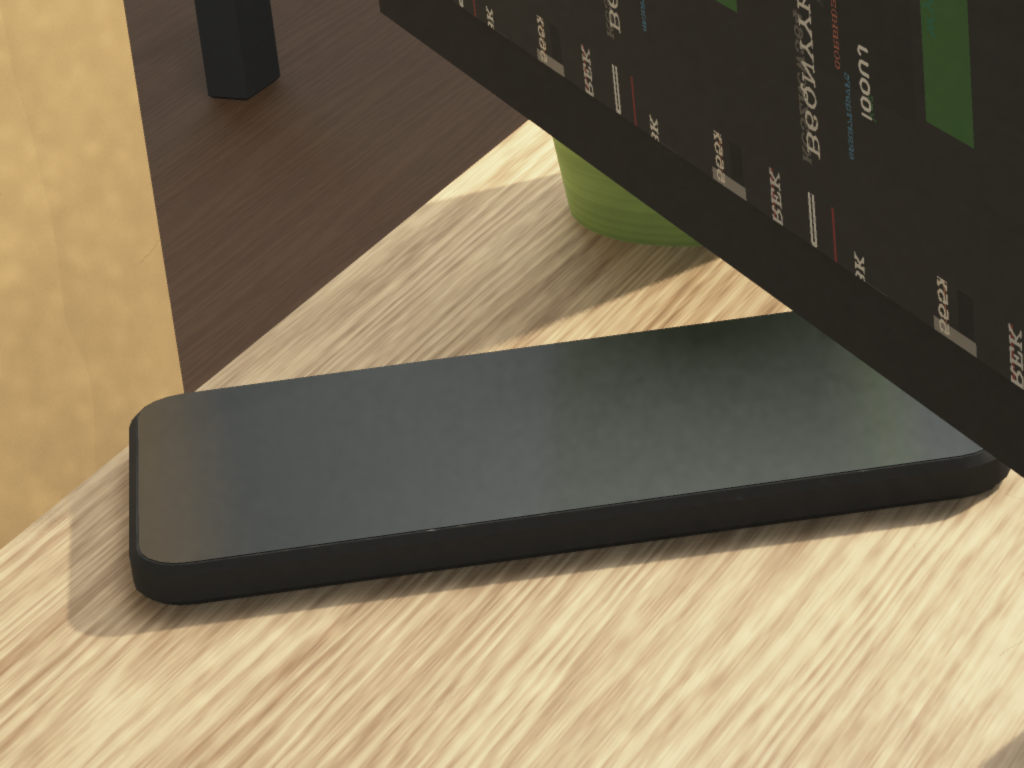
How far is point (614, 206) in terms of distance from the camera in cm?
71.8

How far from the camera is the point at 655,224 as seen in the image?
715 mm

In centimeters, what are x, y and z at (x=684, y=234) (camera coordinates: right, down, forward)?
(3.7, -3.2, 71.4)

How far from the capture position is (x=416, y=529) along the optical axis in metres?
0.59

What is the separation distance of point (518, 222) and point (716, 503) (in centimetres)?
16.3

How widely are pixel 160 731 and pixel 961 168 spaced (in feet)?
0.80

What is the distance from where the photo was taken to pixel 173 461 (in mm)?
624

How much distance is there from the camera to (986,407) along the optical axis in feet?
1.16

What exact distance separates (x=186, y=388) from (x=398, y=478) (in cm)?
238.1

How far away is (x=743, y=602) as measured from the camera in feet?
1.87

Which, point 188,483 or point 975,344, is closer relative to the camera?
point 975,344

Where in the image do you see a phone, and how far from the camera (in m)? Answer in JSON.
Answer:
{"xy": [525, 457], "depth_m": 0.610}

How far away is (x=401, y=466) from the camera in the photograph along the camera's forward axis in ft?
2.01

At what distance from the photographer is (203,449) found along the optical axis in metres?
0.63

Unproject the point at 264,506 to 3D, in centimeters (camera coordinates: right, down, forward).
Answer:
(-4.5, 2.2, 60.2)

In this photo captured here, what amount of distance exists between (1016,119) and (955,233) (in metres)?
0.02

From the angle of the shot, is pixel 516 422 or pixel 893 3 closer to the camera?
pixel 893 3

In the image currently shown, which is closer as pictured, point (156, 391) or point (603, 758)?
point (603, 758)
